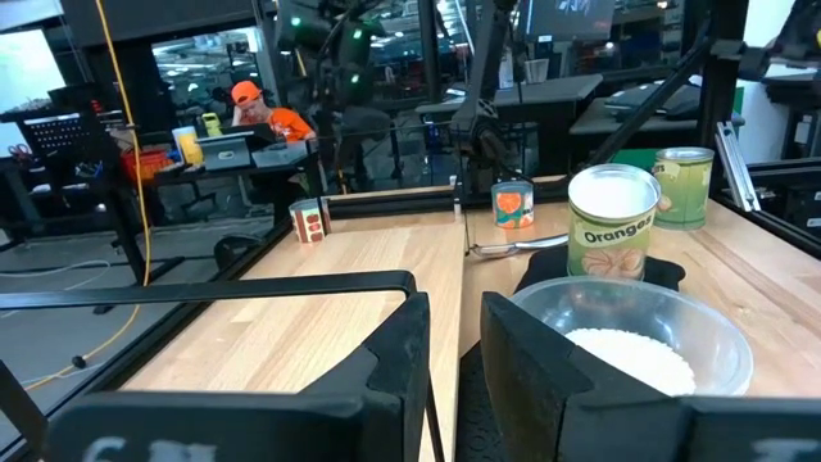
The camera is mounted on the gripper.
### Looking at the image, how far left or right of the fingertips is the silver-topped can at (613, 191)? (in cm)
To line the gripper up with the silver-topped can at (613, 191), it needs to move 15.0 cm to the right.

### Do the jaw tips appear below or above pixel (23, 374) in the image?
The jaw tips appear above pixel (23, 374) in the image.

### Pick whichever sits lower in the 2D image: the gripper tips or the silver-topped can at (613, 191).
In the 2D image, the gripper tips appear lower than the silver-topped can at (613, 191).

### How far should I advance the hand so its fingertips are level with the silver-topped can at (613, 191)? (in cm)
Counting only the direction the gripper points, the silver-topped can at (613, 191) is ahead of the jaw tips by 22.9 cm.

